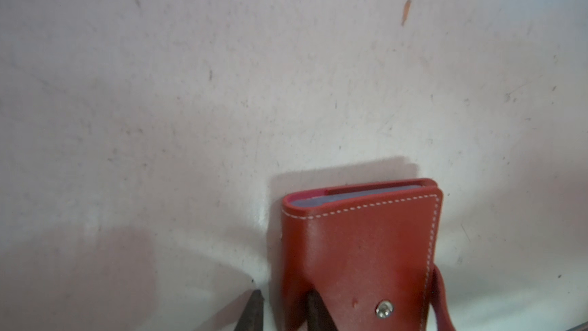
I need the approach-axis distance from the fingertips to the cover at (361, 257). Approximately 0.8 centimeters.
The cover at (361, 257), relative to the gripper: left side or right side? Right.
